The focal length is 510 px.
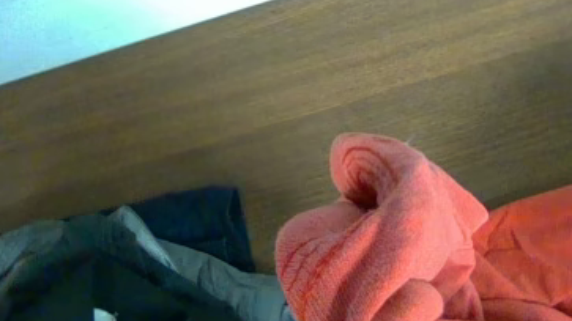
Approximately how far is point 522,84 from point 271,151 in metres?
0.264

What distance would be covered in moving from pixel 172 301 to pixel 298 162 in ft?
0.621

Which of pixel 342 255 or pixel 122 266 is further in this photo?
pixel 122 266

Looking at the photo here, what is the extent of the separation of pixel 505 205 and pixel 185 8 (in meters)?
0.395

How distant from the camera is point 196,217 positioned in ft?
1.691

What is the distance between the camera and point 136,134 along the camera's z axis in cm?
57.9

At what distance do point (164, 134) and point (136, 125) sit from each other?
0.037m

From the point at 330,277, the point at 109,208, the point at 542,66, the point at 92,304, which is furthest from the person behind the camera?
the point at 109,208

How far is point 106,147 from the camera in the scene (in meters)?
0.582

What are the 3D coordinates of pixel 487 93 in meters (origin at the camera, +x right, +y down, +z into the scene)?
(0.204, -0.068, 0.498)

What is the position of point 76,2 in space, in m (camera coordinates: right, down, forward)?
(-0.207, -0.158, 0.541)

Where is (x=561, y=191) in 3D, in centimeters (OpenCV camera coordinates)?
(25.4, 2.8, 44.5)

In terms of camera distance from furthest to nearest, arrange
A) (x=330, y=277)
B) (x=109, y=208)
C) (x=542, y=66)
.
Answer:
(x=109, y=208), (x=542, y=66), (x=330, y=277)

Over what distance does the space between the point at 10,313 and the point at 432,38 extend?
18.01 inches

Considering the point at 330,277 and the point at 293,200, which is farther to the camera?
the point at 293,200

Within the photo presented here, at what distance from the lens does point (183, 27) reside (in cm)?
60.6

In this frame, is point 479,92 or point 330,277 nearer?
point 330,277

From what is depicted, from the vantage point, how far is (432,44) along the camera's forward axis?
528 millimetres

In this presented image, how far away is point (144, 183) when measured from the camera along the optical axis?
0.559 metres

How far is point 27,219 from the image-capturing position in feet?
1.897

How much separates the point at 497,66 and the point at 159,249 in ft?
1.235

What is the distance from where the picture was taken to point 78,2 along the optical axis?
541 mm

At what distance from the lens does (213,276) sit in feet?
1.547
